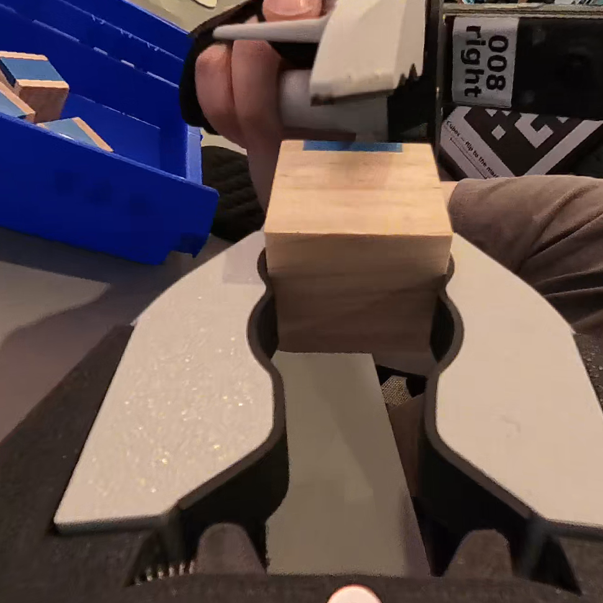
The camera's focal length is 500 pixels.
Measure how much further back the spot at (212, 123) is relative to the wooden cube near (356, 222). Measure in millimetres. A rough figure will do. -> 122 mm
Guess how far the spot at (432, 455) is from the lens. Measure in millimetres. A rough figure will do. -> 72 mm
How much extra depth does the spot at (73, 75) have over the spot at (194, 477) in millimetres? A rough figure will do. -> 401 mm
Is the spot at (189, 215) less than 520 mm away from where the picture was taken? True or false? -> true
